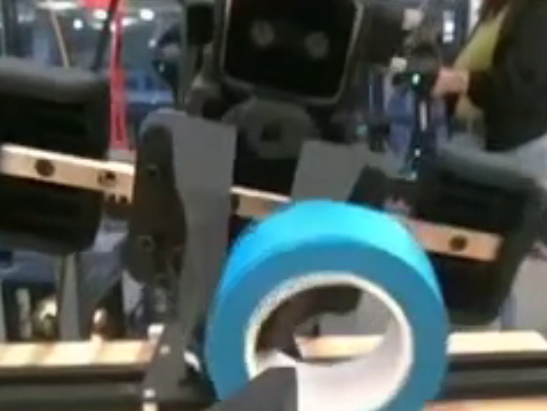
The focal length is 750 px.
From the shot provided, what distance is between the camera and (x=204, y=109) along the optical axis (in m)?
0.27

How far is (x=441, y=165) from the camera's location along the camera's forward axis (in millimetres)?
253

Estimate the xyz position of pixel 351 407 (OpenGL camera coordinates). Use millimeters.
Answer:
(21, -53, -191)

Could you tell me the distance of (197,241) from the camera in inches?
8.38

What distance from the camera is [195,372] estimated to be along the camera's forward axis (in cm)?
65.6

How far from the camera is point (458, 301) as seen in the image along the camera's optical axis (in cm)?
27.1

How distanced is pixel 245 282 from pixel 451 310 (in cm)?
12.1

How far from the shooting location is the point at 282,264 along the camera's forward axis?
175 millimetres

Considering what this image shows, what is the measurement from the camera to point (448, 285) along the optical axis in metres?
0.27

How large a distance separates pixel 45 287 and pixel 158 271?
88.91 inches

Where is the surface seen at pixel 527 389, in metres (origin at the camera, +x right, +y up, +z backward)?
(0.230, -0.166, -0.645)

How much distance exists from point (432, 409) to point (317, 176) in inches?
17.72

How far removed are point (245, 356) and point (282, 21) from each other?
121 millimetres

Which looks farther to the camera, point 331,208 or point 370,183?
point 370,183

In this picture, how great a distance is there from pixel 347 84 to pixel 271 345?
0.11 metres

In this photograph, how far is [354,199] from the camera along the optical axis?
237 millimetres

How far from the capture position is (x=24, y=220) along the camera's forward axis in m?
0.27

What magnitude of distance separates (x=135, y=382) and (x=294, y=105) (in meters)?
0.47

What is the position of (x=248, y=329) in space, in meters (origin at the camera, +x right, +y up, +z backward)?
(-0.006, -0.030, -0.179)
